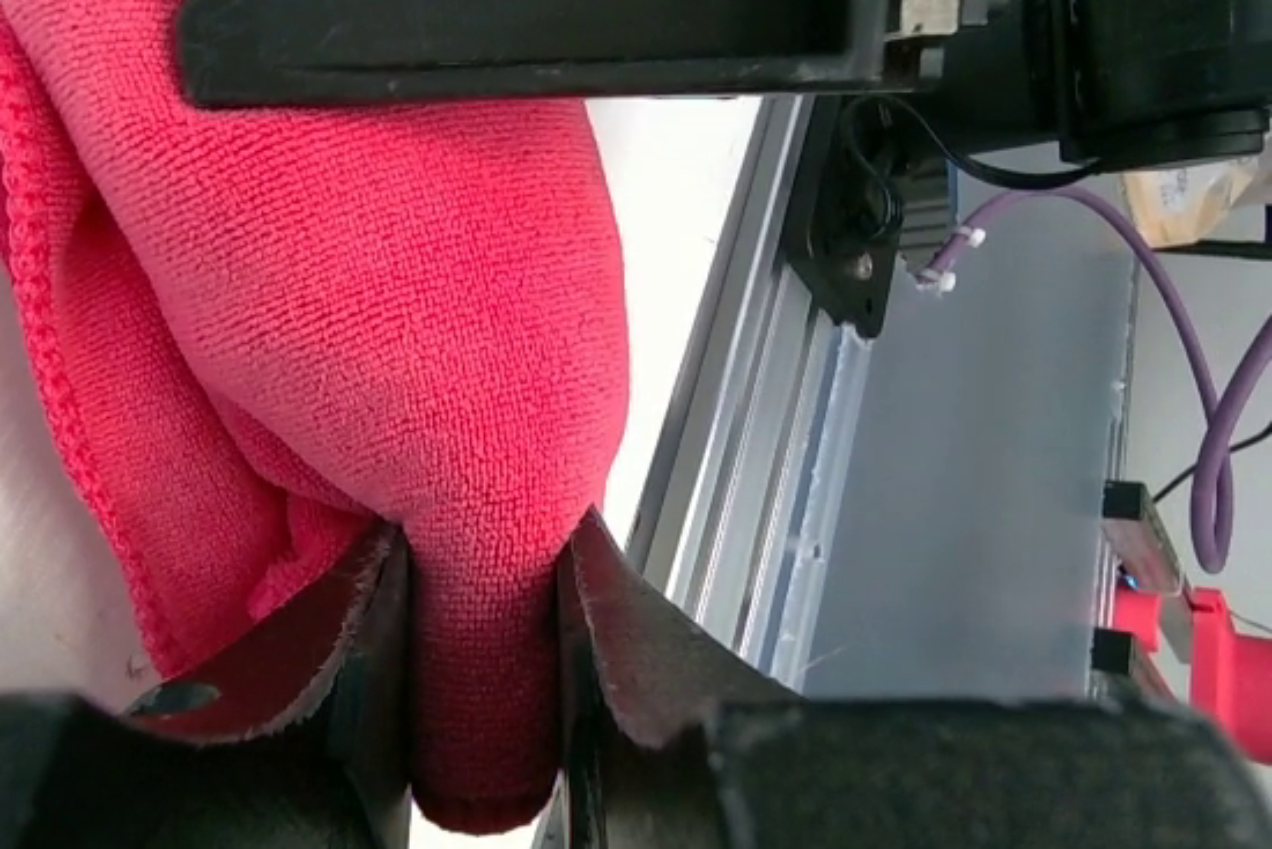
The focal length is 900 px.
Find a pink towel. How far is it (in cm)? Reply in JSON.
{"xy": [308, 320], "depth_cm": 11.2}
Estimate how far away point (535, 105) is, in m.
0.12
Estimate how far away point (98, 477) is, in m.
0.13
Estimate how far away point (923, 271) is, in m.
0.41
